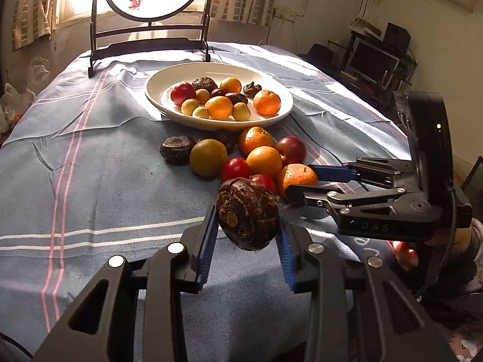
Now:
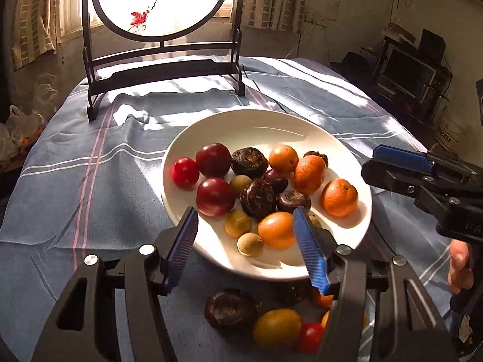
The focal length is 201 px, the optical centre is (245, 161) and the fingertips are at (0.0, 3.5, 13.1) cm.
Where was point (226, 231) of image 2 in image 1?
[182, 111]
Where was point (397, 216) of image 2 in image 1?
[324, 127]
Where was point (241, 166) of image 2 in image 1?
[199, 85]
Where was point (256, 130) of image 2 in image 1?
[212, 74]
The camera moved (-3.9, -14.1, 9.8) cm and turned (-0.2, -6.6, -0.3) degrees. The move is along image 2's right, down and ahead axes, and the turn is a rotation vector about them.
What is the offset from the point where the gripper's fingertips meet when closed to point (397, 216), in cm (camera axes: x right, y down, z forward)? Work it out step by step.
Same point in image 1: (324, 127)
Lens distortion: too large to triangulate
Depth ≈ 22.1 cm
Right of the camera ≈ 22.2 cm
Down from the camera ≈ 8.0 cm
From the fingertips = (right, down, depth) − fingertips = (22.2, 8.0, 22.1) − (0.0, 3.5, 13.1) = (22.2, 4.5, 9.0) cm
Between the fingers? no
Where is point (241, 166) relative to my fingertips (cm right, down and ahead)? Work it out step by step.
Same point in image 1: (199, 85)
Lens distortion: too large to triangulate
Depth ≈ 23.3 cm
Right of the camera = (x − centre x) × depth / focal length = (241 − 245) × 23.3 / 201 = -0.5 cm
Down from the camera = (y − centre y) × depth / focal length = (166 − 161) × 23.3 / 201 = 0.6 cm
From the fingertips = (right, down, depth) − fingertips = (-0.5, 0.6, 23.3) − (0.0, 3.5, 13.1) = (-0.5, -2.9, 10.2) cm
Between the fingers? no
